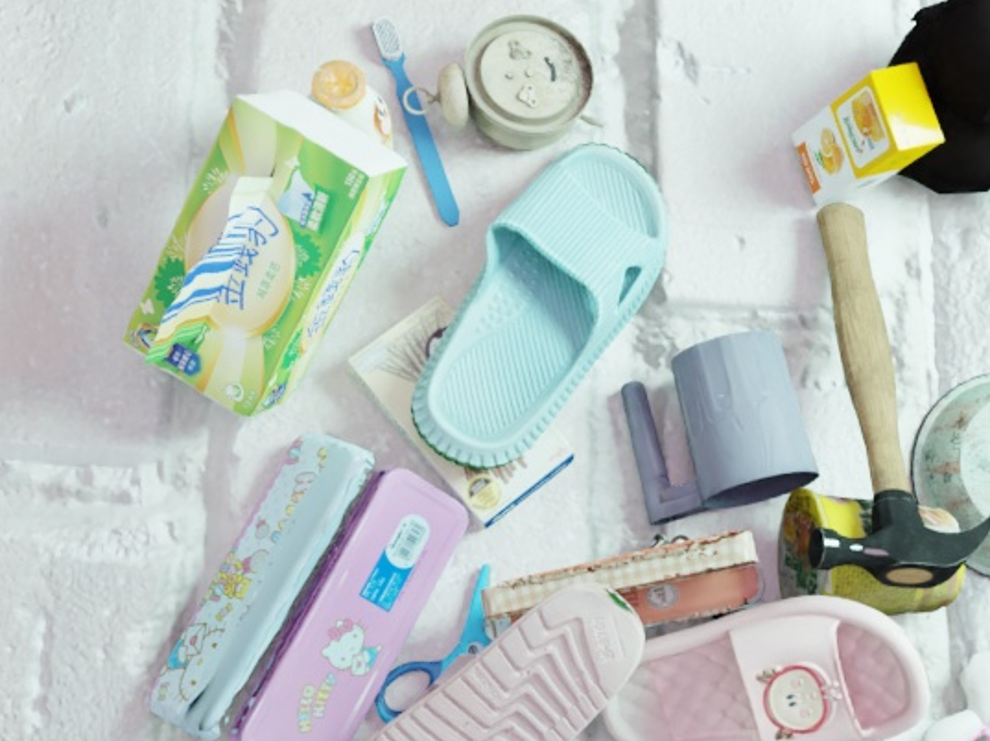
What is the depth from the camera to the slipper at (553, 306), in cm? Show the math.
Edges: (642, 166), (429, 446)
Physical size across the line of sight ≈ 24.2 cm
Apparent size = √((642 − 429)² + (446 − 166)²) = 352 px
Focal length ≈ 1690 px
Depth = focal length × physical size / apparent size = 1690 × 24.2 / 352 = 116.2 cm
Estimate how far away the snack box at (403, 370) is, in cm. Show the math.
Edges: (395, 323), (536, 491)
Physical size across the line of sight ≈ 15.1 cm
Apparent size = √((536 − 395)² + (491 − 323)²) = 219 px
Depth = focal length × physical size / apparent size = 1690 × 15.1 / 219 = 116.5 cm
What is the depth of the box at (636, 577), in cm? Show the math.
Edges: (484, 611), (757, 566)
Physical size across the line of sight ≈ 18.1 cm
Apparent size = √((757 − 484)² + (611 − 566)²) = 277 px
Depth = focal length × physical size / apparent size = 1690 × 18.1 / 277 = 110.4 cm
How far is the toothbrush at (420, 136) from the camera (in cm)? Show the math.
Edges: (379, 20), (453, 226)
Physical size across the line of sight ≈ 15.8 cm
Apparent size = √((453 − 379)² + (226 − 20)²) = 219 px
Depth = focal length × physical size / apparent size = 1690 × 15.8 / 219 = 121.9 cm
